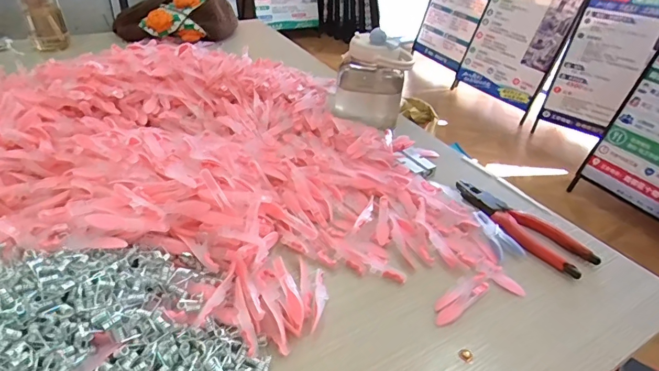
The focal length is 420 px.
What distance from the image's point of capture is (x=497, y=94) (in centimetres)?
256.3

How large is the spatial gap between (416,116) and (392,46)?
119.7cm

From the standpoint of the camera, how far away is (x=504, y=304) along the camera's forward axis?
16.66 inches

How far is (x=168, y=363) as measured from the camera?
33.8cm

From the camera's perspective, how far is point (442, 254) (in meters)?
0.468

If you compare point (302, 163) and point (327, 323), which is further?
point (302, 163)

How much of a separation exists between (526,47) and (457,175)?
2.310m

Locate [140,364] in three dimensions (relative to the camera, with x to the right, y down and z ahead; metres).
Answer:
(-0.151, 0.143, 0.334)

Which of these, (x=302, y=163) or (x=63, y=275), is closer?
(x=63, y=275)

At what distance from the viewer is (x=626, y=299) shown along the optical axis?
44.5 centimetres

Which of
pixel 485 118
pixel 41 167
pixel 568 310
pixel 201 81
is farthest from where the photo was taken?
pixel 485 118

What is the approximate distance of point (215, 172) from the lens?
1.681 feet

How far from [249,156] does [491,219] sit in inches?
12.40

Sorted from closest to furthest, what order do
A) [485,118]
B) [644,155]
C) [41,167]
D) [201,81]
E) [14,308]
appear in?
1. [14,308]
2. [41,167]
3. [201,81]
4. [644,155]
5. [485,118]

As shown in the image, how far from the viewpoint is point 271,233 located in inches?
17.99

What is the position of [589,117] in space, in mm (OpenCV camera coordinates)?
(1418, -374, 2291)

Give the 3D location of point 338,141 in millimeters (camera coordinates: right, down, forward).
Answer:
(14, -67, 643)

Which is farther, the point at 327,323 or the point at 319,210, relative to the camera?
the point at 319,210

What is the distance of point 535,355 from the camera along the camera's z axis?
1.256 ft

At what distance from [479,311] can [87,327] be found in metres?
0.350

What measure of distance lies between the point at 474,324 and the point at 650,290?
0.219m

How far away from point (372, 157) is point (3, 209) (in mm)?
453

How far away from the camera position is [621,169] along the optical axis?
1732 mm
